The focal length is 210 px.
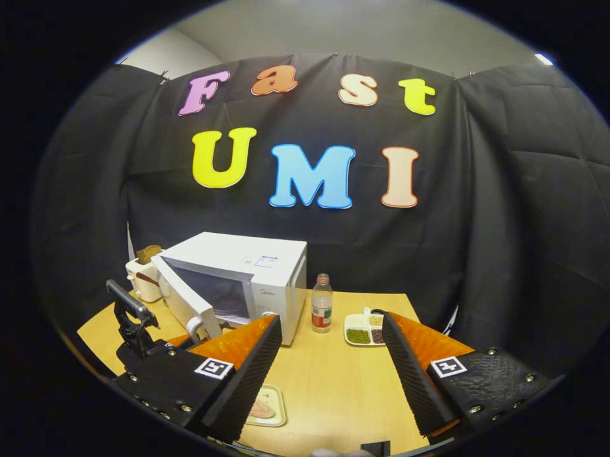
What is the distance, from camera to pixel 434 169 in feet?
2.355

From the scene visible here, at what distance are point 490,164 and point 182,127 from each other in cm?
141.1

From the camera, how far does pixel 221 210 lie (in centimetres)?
86.1

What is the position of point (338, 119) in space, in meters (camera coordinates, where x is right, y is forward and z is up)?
(0.128, 0.740, 0.525)

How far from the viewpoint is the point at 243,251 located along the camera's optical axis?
0.560m

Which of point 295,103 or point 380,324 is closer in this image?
point 380,324

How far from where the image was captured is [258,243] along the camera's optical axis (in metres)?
0.631

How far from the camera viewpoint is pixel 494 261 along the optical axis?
494mm

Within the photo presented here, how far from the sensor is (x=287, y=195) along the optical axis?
0.828 metres

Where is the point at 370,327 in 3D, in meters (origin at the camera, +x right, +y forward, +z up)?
(0.187, 0.521, -0.337)

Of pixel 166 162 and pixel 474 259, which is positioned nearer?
pixel 474 259

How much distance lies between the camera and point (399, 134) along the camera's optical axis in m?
0.723

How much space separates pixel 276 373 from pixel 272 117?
101.4 centimetres

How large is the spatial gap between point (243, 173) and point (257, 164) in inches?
3.03

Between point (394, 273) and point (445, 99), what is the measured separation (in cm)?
103.2

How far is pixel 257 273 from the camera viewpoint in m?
0.435

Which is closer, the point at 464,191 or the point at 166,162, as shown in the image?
the point at 464,191

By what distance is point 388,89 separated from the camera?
0.685m

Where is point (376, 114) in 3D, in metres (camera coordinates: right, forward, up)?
(0.291, 0.719, 0.571)

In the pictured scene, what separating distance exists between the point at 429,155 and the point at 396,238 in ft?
1.482

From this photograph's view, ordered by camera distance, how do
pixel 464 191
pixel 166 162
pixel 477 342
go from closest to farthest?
pixel 477 342, pixel 464 191, pixel 166 162

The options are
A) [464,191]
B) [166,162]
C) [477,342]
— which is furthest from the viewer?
[166,162]

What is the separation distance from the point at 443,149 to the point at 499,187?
1.069 feet
